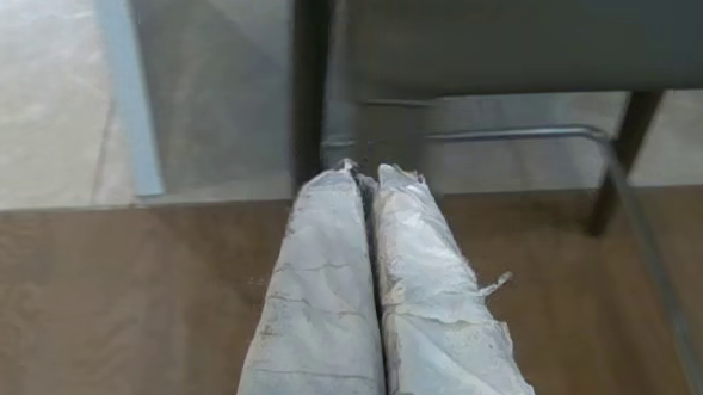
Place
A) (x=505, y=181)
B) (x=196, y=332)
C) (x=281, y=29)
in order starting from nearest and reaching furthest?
(x=196, y=332) → (x=505, y=181) → (x=281, y=29)

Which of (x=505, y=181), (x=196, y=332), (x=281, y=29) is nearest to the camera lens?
(x=196, y=332)

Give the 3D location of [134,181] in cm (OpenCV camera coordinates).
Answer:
(-30.6, -2.2, 106.7)

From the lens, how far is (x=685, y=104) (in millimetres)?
1244

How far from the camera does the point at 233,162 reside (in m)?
1.11

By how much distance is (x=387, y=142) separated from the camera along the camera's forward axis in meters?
0.38

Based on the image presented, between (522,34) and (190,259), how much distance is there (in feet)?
2.31

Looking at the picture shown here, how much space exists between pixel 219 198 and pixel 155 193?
0.285 feet

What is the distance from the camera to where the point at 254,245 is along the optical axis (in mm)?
993

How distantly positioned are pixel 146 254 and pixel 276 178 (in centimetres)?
21.7

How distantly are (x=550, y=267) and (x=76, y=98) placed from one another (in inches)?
29.78

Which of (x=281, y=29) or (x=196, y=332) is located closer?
(x=196, y=332)

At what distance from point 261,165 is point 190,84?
23.1 centimetres

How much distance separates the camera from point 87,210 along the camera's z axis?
1.02 meters

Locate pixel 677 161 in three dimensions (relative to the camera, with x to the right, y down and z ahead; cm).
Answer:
(46.3, -5.0, 114.6)

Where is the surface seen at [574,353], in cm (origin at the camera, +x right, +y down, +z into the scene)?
(25.3, 17.9, 89.7)

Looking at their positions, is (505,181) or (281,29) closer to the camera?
(505,181)

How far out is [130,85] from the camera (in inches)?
36.18

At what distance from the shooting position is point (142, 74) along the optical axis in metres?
0.91

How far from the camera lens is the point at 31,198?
103.2cm

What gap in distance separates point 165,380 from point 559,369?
17.44 inches

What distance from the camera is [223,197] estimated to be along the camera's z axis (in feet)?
3.46

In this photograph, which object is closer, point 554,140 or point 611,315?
point 611,315
